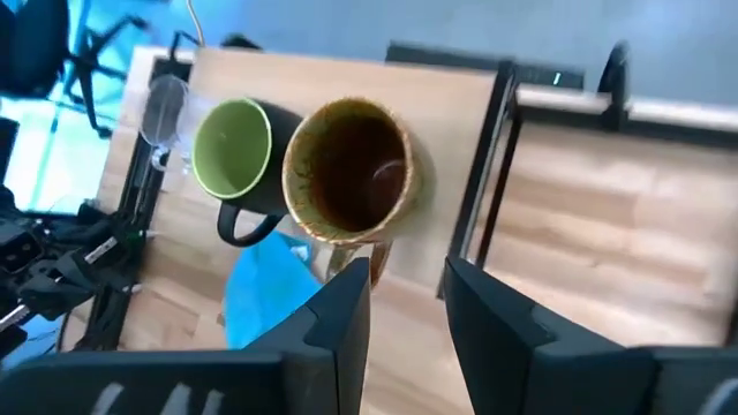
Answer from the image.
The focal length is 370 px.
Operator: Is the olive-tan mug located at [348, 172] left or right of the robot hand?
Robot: Left
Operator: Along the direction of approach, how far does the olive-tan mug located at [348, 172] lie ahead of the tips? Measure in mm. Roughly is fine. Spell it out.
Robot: Two hundred thirty-eight millimetres
